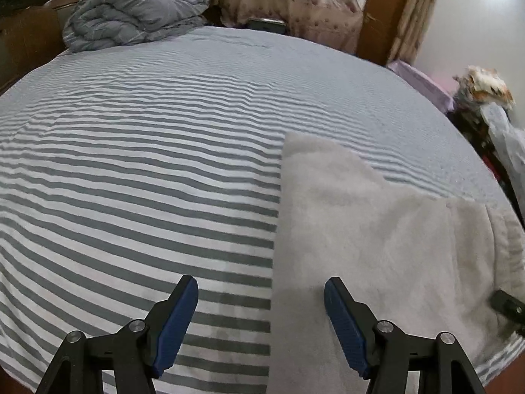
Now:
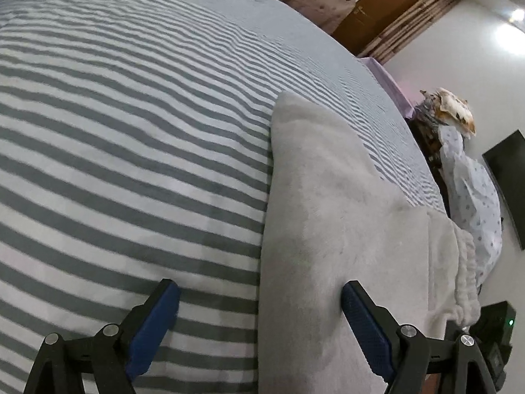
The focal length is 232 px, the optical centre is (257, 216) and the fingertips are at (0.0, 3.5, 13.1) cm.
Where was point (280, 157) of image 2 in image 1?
[284, 188]
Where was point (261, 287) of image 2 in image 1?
[273, 288]
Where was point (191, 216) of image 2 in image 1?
[218, 243]
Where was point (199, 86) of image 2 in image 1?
[220, 148]
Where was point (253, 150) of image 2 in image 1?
[268, 188]
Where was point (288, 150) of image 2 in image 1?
[288, 181]
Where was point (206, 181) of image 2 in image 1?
[229, 218]
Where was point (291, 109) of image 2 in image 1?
[290, 146]
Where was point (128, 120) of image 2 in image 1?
[170, 185]
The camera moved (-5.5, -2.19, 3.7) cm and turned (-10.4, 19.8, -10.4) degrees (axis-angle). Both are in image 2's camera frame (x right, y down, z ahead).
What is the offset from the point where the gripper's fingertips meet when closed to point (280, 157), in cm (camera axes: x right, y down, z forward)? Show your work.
Match in image 1: (284, 188)
Lens distortion: small
With the camera's turn undone = (284, 188) rotated by (10.4, -19.8, 10.4) degrees = (211, 141)
Shift in x = 211 − 280 = -69 px
Pixels from centre = 211 − 257 = -46 px
Depth = (focal length × move right − pixels from centre × move ahead) ÷ shift = (232 × (-5.5) − (-46) × 3.7) ÷ (-69) = (-1276 − (-170.2)) ÷ (-69) = -1105.8 ÷ (-69) = 16.0 cm
Right of the camera = (x − centre x) × depth ÷ focal length = (280 − 257) × 16.0 ÷ 232 = 1.6 cm
Down from the camera = (y − centre y) × depth ÷ focal length = (157 − 216) × 16.0 ÷ 232 = -4.1 cm
Offset = (right, down, depth) − fingertips = (1.6, -4.1, 16.0) − (0.0, 3.5, 13.1) = (1.6, -7.6, 2.9) cm
Would the fingertips close on that exact spot? no
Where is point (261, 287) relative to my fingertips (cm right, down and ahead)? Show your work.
Match in image 1: (273, 288)
Lens distortion: small
With the camera's turn undone = (273, 288) rotated by (10.4, -19.8, 10.4) degrees = (183, 240)
Shift in x = 183 − 261 = -78 px
Pixels from centre = 183 − 257 = -74 px
Depth = (focal length × move right − pixels from centre × move ahead) ÷ shift = (232 × (-5.5) − (-74) × 3.7) ÷ (-78) = (-1276 − (-273.8)) ÷ (-78) = -1002.2 ÷ (-78) = 12.8 cm
Right of the camera ≈ 0.3 cm
Down from the camera ≈ 4.1 cm
Offset = (right, down, depth) − fingertips = (0.3, 4.1, 12.8) − (0.0, 3.5, 13.1) = (0.3, 0.6, -0.3) cm
Would the fingertips close on that exact spot? yes
